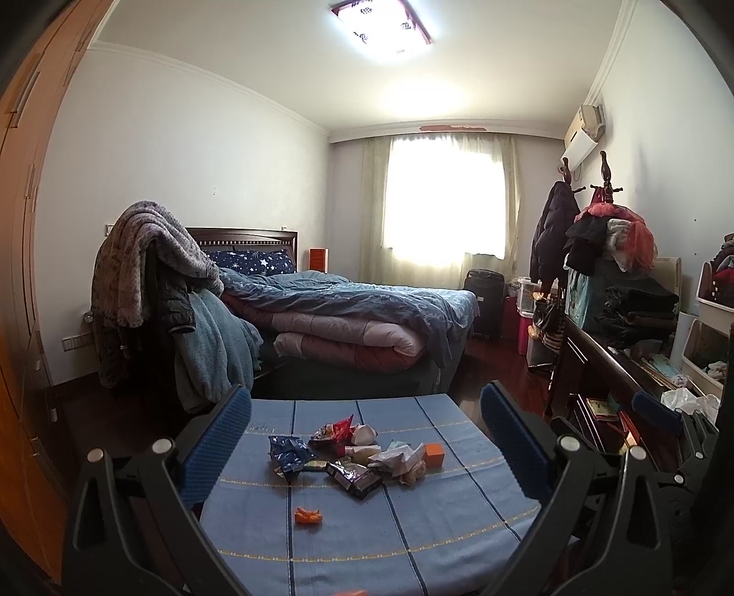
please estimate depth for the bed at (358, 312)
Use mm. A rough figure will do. 940 millimeters.
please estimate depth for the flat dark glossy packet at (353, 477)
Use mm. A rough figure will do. 418 millimeters.
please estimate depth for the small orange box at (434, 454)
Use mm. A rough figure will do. 472 millimeters.
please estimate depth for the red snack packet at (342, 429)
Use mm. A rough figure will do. 528 millimeters.
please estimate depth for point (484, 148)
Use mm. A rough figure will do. 2856 millimeters.
